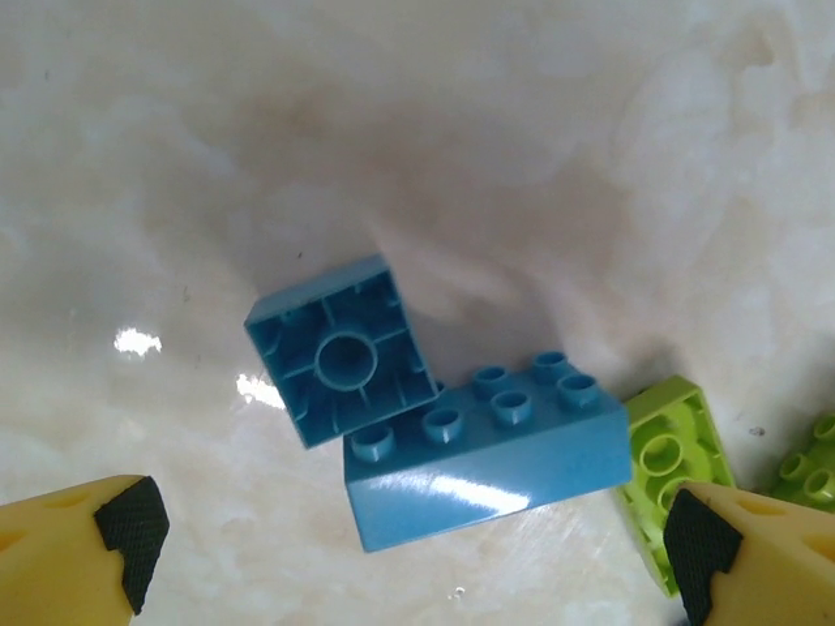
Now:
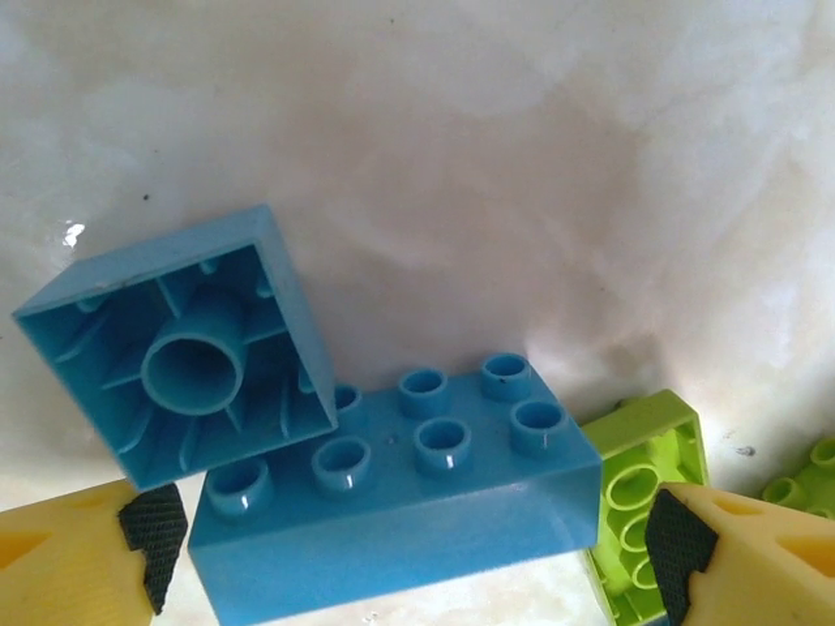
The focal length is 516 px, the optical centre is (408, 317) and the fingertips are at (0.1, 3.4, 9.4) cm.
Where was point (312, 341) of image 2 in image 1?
[418, 339]
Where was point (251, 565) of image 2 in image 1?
[384, 497]
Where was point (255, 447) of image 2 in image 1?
[382, 414]
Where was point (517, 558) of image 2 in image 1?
[573, 490]
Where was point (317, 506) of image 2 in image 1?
[427, 452]
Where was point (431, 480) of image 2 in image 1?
[505, 431]
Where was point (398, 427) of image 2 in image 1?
[475, 405]
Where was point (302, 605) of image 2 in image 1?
[421, 530]
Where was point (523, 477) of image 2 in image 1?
[570, 424]
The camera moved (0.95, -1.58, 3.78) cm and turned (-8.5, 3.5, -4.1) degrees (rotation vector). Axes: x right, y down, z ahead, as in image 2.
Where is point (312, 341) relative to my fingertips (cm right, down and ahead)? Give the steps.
Match in image 1: (418, 339)
Lens distortion: small
Corrected for the turn = (418, 339) rotated by (8.5, -3.5, 4.1) degrees = (388, 262)
Shift in y = 262 - 341 = -79 px
Pixels from centre = 262 - 317 = -55 px
Depth = (focal length × move down - pixels from centre × move ahead) / shift = (516 × (-1.58) - (-55) × 3.78) / (-79) = (-815.28 - (-207.9)) / (-79) = -607.38 / (-79) = 7.7 cm
Right of the camera = (x - centre x) × depth / focal length = (312 - 408) × 7.7 / 516 = -1.4 cm
Down from the camera = (y - centre y) × depth / focal length = (341 - 317) × 7.7 / 516 = 0.4 cm
From the fingertips = (right, down, depth) - fingertips = (-1.4, 0.4, 7.7) - (0.1, 3.4, 9.4) = (-1.5, -3.0, -1.7) cm
Between the fingers? no
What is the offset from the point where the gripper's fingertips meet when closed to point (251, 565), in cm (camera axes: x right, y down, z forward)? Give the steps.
Match in image 1: (384, 497)
Lens distortion: small
Corrected for the turn = (384, 497) rotated by (8.5, -3.5, 4.1) degrees = (344, 412)
Shift in y = 412 - 565 = -153 px
Pixels from centre = 412 - 317 = 95 px
Depth = (focal length × move down - pixels from centre × move ahead) / shift = (516 × (-1.58) - 95 × 3.78) / (-153) = (-815.28 - 359.1) / (-153) = -1174.38 / (-153) = 7.7 cm
Right of the camera = (x - centre x) × depth / focal length = (251 - 408) × 7.7 / 516 = -2.3 cm
Down from the camera = (y - centre y) × depth / focal length = (565 - 317) × 7.7 / 516 = 3.7 cm
From the fingertips = (right, down, depth) - fingertips = (-2.3, 3.7, 7.7) - (0.1, 3.4, 9.4) = (-2.4, 0.3, -1.7) cm
Between the fingers? maybe
